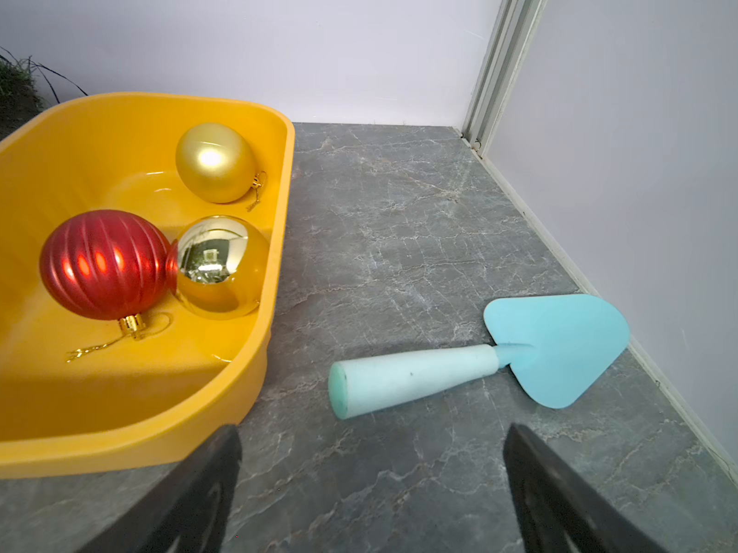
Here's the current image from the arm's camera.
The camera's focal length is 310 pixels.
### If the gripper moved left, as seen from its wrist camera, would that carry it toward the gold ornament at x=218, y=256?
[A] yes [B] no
A

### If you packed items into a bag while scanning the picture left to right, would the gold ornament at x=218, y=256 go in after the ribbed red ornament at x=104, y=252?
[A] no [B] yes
B

